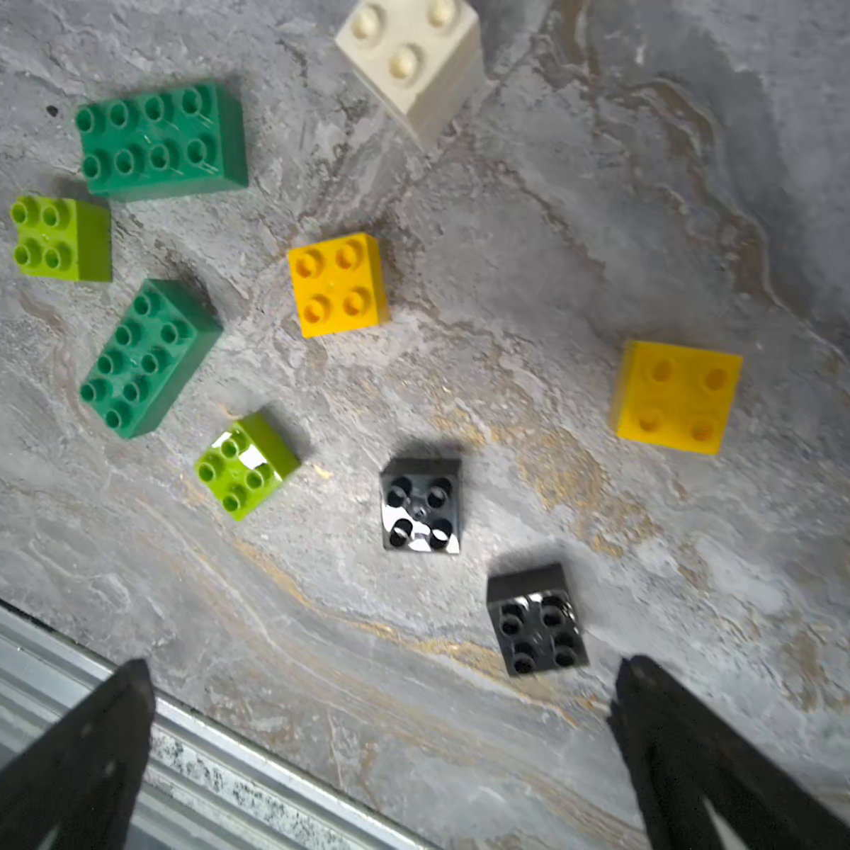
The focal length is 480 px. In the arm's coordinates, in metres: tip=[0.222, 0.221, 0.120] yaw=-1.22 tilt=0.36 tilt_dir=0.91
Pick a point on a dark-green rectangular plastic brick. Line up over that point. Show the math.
Dark-green rectangular plastic brick: pixel (161, 139)
Where the gripper would land: (444, 514)
Offset right in the picture ~ -0.113 m
Offset up in the picture ~ 0.135 m
Picture right, in the arm's axes = (cos(yaw), sin(yaw)) = (cos(-1.22), sin(-1.22)) = (0.344, -0.939)
Picture up, in the arm's axes = (-sin(yaw), cos(yaw)) = (0.939, 0.344)
Move = offset right * picture right + offset up * picture up = -0.113 * (0.344, -0.939) + 0.135 * (0.939, 0.344) = (0.088, 0.153) m
New position = tip + move = (0.222, 0.221) + (0.088, 0.153) = (0.310, 0.374) m
Length of the move = sqrt(0.088**2 + 0.153**2) = 0.177 m
Lined up before moving (within 0.02 m)? 0.177 >= 0.02, so no
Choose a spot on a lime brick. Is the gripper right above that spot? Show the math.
Lime brick: pixel (246, 465)
Where the gripper would land: (444, 514)
Offset right in the picture ~ -0.084 m
Offset up in the picture ~ 0.014 m
Picture right, in the arm's axes = (cos(yaw), sin(yaw)) = (cos(-1.22), sin(-1.22)) = (0.344, -0.939)
Picture up, in the arm's axes = (-sin(yaw), cos(yaw)) = (0.939, 0.344)
Move = offset right * picture right + offset up * picture up = -0.084 * (0.344, -0.939) + 0.014 * (0.939, 0.344) = (-0.016, 0.084) m
New position = tip + move = (0.222, 0.221) + (-0.016, 0.084) = (0.206, 0.305) m
Length of the move = sqrt((-0.016)**2 + 0.084**2) = 0.086 m
Lined up (within 0.02 m)? 0.086 >= 0.02, so no
